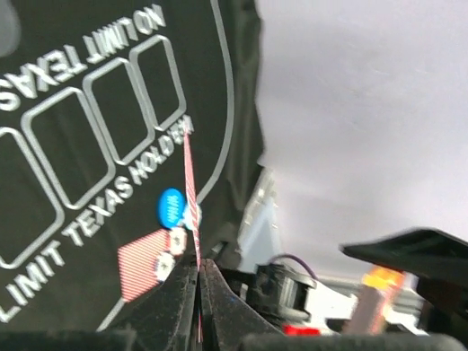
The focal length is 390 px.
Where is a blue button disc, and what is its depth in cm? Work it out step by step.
Position in the image: (172, 204)
Endpoints: (166, 228), (175, 189)
Span in the image = sqrt((175 - 166)**2 + (228 - 189)**2) = 40 px
True span ~ 5.1 cm
Distance = focal length * true span / span in the image = 390 * 5.1 / 40 = 49.7 cm
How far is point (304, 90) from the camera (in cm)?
66.5
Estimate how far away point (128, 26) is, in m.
0.403
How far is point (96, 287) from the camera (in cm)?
39.1
